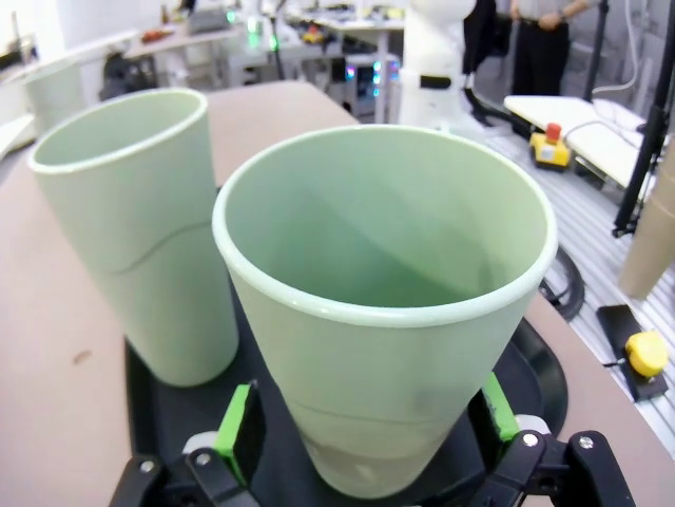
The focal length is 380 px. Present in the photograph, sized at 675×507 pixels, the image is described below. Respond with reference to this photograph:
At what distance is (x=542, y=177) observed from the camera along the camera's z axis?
29.98 inches

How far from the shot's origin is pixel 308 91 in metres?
0.75

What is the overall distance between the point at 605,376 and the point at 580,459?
0.723ft

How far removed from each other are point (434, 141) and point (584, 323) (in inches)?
19.38

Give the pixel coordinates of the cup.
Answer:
(390, 306)

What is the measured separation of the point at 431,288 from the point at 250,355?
0.15m

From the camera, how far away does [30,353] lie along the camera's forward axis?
23.2 centimetres

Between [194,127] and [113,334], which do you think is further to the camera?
[113,334]

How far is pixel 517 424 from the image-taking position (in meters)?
0.09

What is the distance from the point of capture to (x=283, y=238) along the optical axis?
11.5 cm

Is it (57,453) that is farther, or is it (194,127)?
(57,453)

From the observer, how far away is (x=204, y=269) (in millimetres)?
176

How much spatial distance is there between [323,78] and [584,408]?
245.2cm

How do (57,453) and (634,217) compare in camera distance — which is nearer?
(57,453)

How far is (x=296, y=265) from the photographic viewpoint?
0.12m

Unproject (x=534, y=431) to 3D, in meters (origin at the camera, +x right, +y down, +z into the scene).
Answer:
(0.054, 0.045, 0.084)

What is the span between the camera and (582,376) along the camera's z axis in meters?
0.23

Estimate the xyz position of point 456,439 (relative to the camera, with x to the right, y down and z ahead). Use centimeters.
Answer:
(7.3, 10.3, 19.7)
